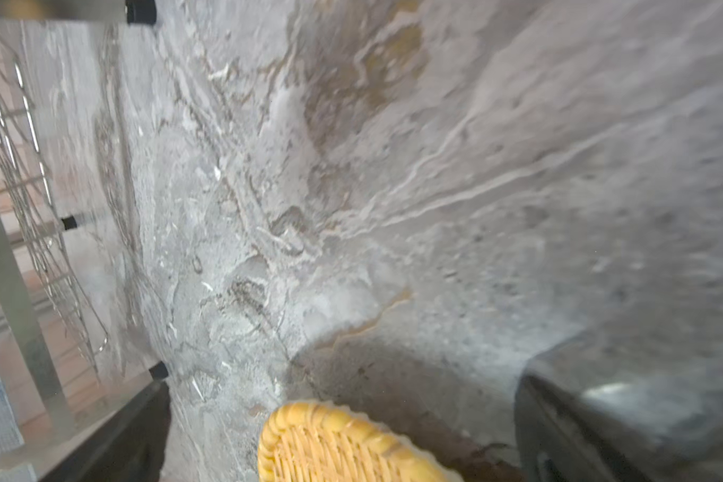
finger alignment to the woven plate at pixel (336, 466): 0 cm left, 5 cm down
jaw tips to the woven plate forward along the gripper's axis: 1 cm
